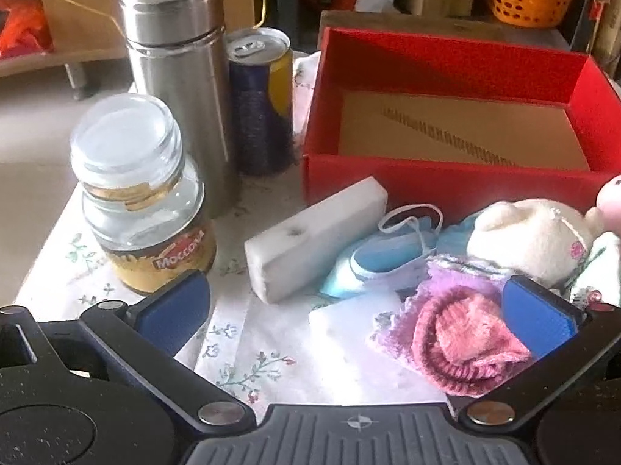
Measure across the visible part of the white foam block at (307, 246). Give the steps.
True size ≈ 10.1 cm
Edge pixels: (250, 277), (386, 205)
Apparent size = √((386 − 250)² + (277 − 205)²) = 154 px
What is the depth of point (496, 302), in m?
0.224
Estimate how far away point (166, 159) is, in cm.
23.0
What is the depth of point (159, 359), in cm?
7.3
